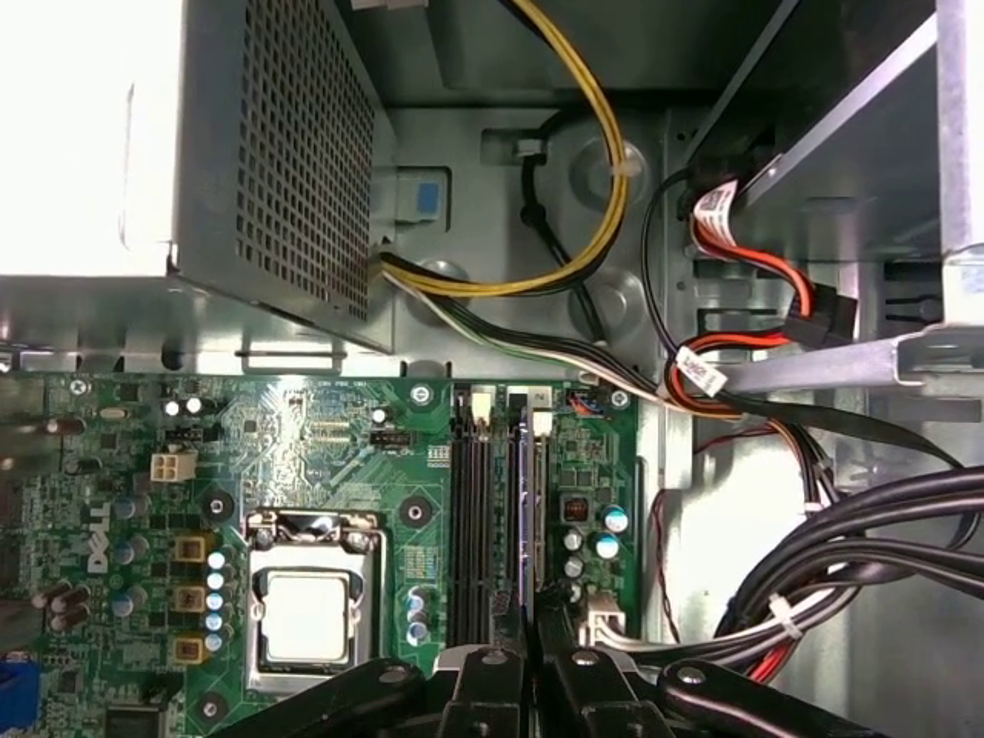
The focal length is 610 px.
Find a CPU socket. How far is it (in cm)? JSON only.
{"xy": [315, 603], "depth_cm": 21.9}
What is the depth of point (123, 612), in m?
0.227
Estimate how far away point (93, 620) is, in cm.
22.9
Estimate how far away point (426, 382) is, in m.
0.227
